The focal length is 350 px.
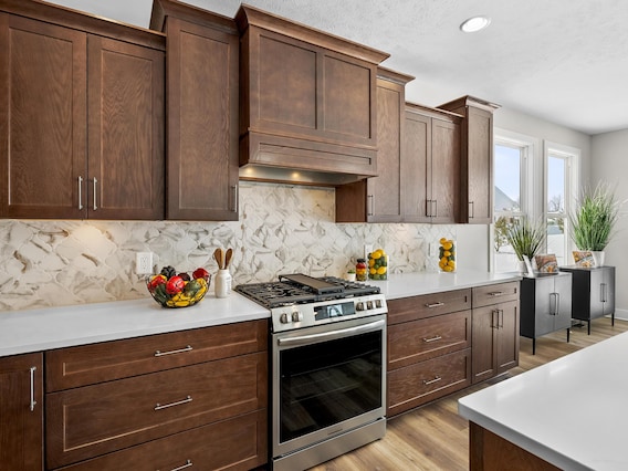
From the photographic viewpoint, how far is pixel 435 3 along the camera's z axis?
220 centimetres

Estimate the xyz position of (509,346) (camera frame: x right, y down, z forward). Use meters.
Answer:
(1.69, 0.96, 3.08)

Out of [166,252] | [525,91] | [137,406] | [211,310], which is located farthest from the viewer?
[525,91]

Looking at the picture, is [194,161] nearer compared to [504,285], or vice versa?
[194,161]

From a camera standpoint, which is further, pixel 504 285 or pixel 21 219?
pixel 504 285

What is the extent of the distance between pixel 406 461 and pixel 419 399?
522 mm

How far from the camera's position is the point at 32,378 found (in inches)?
52.3

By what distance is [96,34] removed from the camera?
1743mm

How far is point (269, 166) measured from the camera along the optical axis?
2178 mm

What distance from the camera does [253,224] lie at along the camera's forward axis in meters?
2.52

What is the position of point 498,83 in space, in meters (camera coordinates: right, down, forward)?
(1.78, -1.47, 3.43)

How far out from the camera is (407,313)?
7.83 ft

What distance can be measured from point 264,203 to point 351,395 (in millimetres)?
1391

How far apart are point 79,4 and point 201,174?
123 cm

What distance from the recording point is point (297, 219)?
2.72 metres

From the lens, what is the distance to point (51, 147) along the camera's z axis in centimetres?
166

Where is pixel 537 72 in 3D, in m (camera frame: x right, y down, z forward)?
(2.02, -1.47, 3.21)

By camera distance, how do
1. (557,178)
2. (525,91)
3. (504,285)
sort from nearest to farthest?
1. (504,285)
2. (525,91)
3. (557,178)

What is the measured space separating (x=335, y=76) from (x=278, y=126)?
0.56m

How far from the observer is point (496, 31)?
2519 millimetres

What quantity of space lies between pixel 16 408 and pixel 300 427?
1265 millimetres

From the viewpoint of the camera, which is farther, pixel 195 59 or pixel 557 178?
pixel 557 178

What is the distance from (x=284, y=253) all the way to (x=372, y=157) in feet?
3.09
